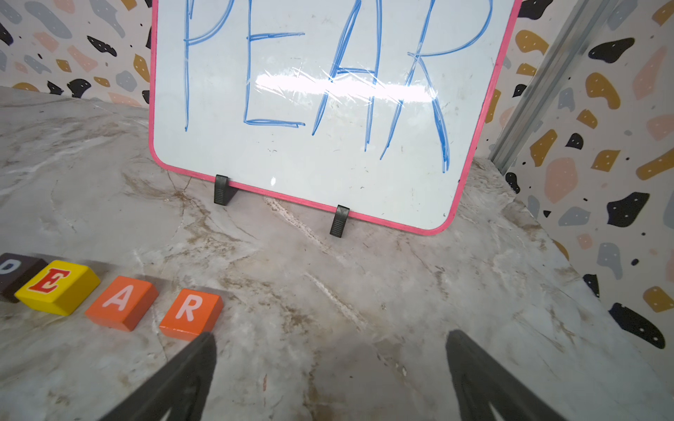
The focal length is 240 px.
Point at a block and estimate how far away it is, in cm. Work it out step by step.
Position in the image: (120, 307)
Edges: (105, 290), (142, 317)
Apparent size = √((142 - 105)² + (317 - 290)²) = 46 px
True size ≈ 3.3 cm
Distance = focal length × true size / apparent size = 240 × 3.3 / 46 = 17.2 cm
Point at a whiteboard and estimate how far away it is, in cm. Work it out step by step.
Position in the image: (321, 101)
Edges: (150, 117), (484, 117)
Apparent size = 484 - 150 = 334 px
True size ≈ 35.3 cm
Distance = focal length × true size / apparent size = 240 × 35.3 / 334 = 25.4 cm
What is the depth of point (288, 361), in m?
0.170
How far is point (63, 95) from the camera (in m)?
0.422
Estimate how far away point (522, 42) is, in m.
0.366
